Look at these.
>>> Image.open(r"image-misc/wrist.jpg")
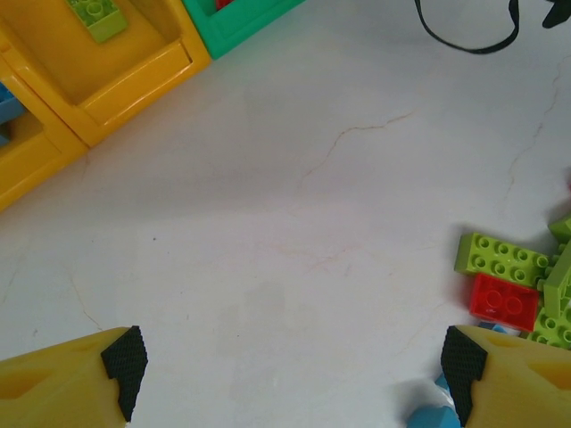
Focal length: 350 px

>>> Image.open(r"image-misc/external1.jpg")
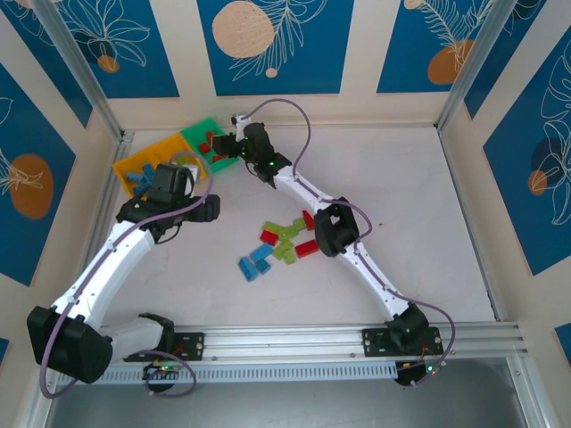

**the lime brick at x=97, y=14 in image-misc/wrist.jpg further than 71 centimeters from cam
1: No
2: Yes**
1

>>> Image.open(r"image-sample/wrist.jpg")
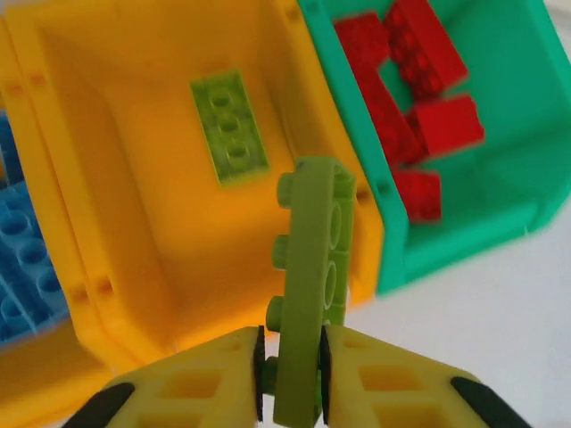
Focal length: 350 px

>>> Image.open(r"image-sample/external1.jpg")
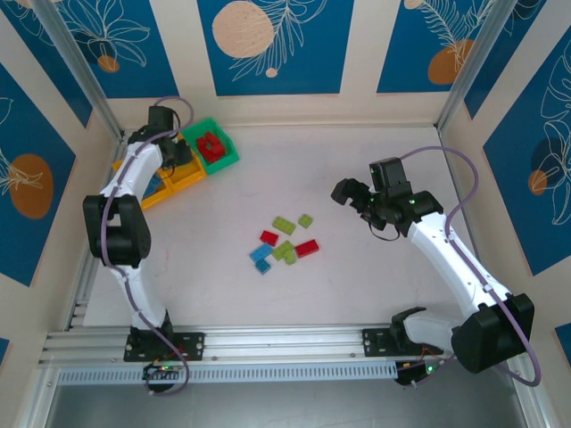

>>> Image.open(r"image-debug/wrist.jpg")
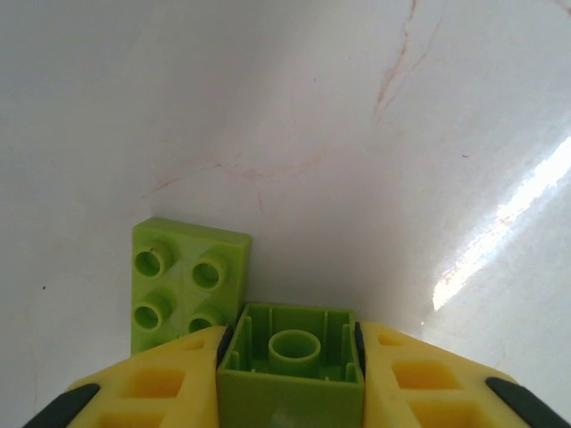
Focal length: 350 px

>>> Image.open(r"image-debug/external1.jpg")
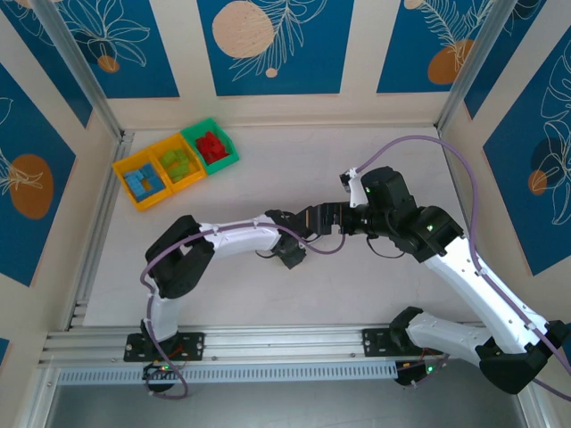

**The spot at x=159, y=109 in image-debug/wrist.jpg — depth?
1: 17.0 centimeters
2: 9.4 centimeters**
2

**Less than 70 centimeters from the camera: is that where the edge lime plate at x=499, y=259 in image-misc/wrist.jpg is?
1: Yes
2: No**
1

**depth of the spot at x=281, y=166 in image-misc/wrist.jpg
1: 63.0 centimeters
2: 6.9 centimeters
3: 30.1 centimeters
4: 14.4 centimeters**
3

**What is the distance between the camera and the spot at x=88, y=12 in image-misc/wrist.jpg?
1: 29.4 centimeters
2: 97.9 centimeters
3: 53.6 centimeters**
1

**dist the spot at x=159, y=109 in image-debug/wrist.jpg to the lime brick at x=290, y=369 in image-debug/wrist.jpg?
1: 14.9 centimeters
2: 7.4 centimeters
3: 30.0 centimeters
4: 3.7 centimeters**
2

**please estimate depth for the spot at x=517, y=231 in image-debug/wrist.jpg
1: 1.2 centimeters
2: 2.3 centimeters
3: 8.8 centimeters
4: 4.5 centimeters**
3

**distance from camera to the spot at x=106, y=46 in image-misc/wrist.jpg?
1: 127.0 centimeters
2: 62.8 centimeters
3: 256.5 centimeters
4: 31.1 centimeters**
4

